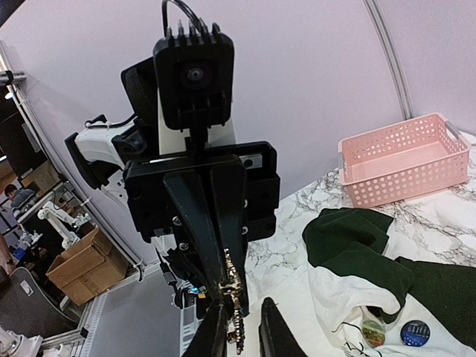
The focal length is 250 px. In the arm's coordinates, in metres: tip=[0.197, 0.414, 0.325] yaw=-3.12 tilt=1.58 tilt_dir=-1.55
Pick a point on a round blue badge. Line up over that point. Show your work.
Round blue badge: at (415, 331)
Going straight down, the gripper lands at: (241, 308)
Gap right in the image ≈ 0.115 m
Gap up in the image ≈ 0.072 m (measured in the arm's xy plane; from this camera angle, the point appears below the landing spot)
Image right, in the arm's axes = (cos(yaw), sin(yaw)) = (cos(-3.12), sin(-3.12)) = (-1.000, -0.022)
Image up, in the arm's axes = (-sin(yaw), cos(yaw)) = (0.022, -1.000)
Move = gap right × image right + gap up × image up = 0.115 × (-1.000, -0.022) + 0.072 × (0.022, -1.000) = (-0.113, -0.075) m
Goal = tip + move = (0.197, 0.414) + (-0.113, -0.075) = (0.084, 0.339) m
Length of the move = √((-0.113)² + (-0.075)²) = 0.136 m
Lined up before the move (within 0.02 m)? 0.136 ≥ 0.02, so no
